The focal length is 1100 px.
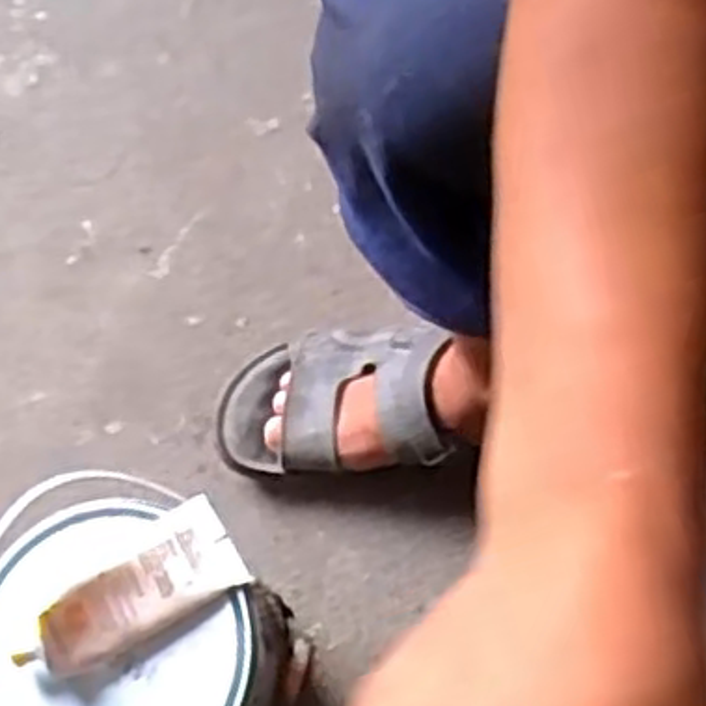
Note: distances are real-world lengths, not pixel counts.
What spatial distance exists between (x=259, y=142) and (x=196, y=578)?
0.409m

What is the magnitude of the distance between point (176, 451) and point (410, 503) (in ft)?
0.568

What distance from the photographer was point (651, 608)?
0.261 m

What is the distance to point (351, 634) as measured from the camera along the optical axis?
2.538 ft

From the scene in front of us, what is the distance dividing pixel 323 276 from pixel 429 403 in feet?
0.554

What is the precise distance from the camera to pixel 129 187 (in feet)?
2.908

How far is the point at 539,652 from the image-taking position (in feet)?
0.845

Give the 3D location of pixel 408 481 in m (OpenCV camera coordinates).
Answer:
(0.040, 0.088, 0.799)

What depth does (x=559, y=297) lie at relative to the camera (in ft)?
0.941

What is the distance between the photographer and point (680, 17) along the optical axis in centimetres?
28.3

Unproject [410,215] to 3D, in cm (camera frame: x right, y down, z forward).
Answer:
(2.3, -5.4, 42.6)

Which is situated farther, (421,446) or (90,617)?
(421,446)

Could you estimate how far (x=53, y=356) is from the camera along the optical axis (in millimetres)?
835

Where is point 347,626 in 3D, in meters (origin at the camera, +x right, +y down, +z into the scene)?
(-0.004, 0.181, 0.776)

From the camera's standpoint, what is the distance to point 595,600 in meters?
0.260

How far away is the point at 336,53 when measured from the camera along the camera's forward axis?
0.404 metres

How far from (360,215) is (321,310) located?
36.1 cm

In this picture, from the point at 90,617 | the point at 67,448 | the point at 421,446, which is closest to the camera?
the point at 90,617

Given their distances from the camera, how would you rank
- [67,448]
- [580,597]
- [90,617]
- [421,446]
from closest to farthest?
1. [580,597]
2. [90,617]
3. [421,446]
4. [67,448]

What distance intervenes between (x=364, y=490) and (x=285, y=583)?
8.2cm

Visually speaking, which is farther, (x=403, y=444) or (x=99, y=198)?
(x=99, y=198)

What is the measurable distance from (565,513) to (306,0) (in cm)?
75.5

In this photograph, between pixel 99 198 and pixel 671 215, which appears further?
pixel 99 198
